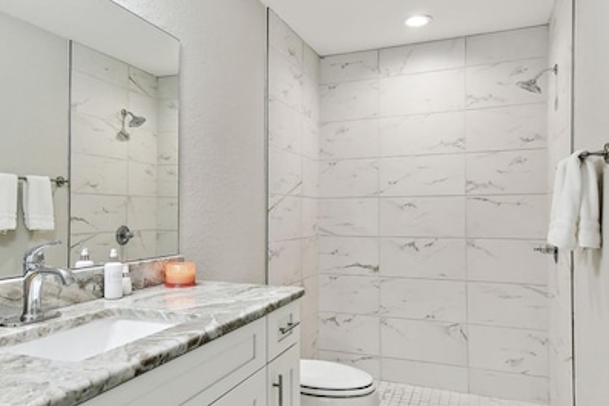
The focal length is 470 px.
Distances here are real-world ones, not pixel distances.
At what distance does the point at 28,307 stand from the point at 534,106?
9.89 feet

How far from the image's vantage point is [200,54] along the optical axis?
2077 millimetres

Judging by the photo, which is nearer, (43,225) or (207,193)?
(43,225)

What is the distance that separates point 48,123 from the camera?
1366 millimetres

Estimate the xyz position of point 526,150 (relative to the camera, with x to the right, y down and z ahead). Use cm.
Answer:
(141, -33, 308)

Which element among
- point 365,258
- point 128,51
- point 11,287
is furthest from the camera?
point 365,258

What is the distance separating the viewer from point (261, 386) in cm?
142

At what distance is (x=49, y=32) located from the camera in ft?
4.56

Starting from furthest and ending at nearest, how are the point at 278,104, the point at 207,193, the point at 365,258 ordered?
the point at 365,258, the point at 278,104, the point at 207,193

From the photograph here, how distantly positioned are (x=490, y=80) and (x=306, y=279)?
180 centimetres

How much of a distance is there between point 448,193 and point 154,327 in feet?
7.98

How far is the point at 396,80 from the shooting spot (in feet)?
11.1

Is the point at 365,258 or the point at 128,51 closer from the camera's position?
the point at 128,51

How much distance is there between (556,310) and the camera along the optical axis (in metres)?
2.66

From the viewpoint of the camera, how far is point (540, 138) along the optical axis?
120 inches

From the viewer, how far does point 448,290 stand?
3227 mm

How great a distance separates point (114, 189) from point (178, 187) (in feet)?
1.06

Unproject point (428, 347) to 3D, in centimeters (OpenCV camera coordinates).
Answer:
(85, 100, 326)

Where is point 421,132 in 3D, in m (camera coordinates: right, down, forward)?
(0.80, -0.49, 3.32)

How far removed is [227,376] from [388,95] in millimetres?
2632

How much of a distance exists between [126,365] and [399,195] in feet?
8.99

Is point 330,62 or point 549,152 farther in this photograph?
point 330,62

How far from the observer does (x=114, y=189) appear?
63.8 inches
